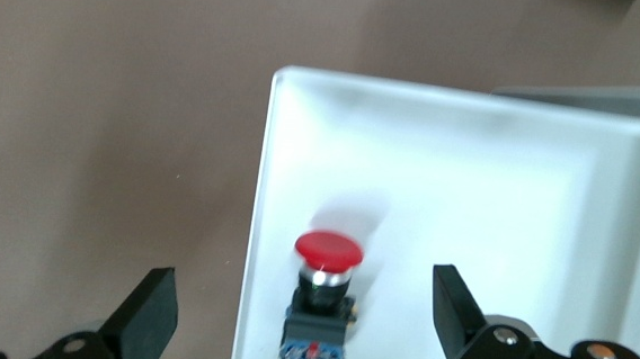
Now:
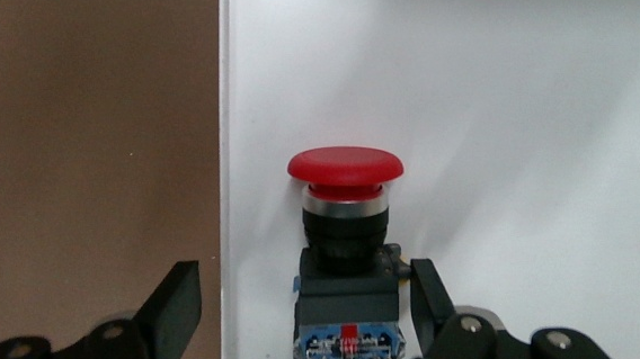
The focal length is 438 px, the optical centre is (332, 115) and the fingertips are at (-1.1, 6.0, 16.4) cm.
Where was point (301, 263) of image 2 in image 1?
[292, 300]
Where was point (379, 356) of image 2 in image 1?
out of view
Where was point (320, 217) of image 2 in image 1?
[309, 279]
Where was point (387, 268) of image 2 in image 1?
[344, 312]
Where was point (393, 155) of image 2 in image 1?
[359, 251]
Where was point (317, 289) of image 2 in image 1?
[299, 318]
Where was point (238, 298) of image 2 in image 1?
[249, 311]
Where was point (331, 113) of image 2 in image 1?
[326, 217]
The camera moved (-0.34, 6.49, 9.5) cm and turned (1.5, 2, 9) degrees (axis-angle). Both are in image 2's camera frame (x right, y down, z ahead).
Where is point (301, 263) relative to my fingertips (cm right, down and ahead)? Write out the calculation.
Match in image 1: (292, 300)
Lens distortion: small
With the camera's turn undone = (292, 300) rotated by (-1.5, -2, -9) degrees = (307, 319)
Parallax in y = 319 - 263 = 56 px
Pixels from centre = 319 - 115 = 204 px
Depth = (focal length × move down - pixels from centre × move ahead) / parallax = (438 × 6.49 - 204 × 9.5) / 56 = (2842.62 - 1938) / 56 = 904.62 / 56 = 16.2 cm
Right of the camera = (x - centre x) × depth / focal length = (301 - 332) × 16.2 / 438 = -1.1 cm
Down from the camera = (y - centre y) × depth / focal length = (263 - 115) × 16.2 / 438 = 5.5 cm
Offset = (right, down, depth) - fingertips = (-1.1, 5.5, 16.2) - (-1.1, 6.0, 16.4) = (0.0, -0.5, -0.2) cm
Would the fingertips close on that exact spot? yes
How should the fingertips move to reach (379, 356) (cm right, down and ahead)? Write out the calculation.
Match in image 1: out of view, so can't triangulate
Estimated depth ≈ 14.8 cm
Right of the camera = (x - centre x) × depth / focal length = (379 - 332) × 14.8 / 438 = 1.6 cm
Down from the camera = (y - centre y) × depth / focal length = (356 - 115) × 14.8 / 438 = 8.1 cm
Offset = (right, down, depth) - fingertips = (1.6, 8.1, 14.8) - (-1.1, 6.0, 16.4) = (2.7, 2.1, -1.6) cm
Would the fingertips close on that exact spot? no
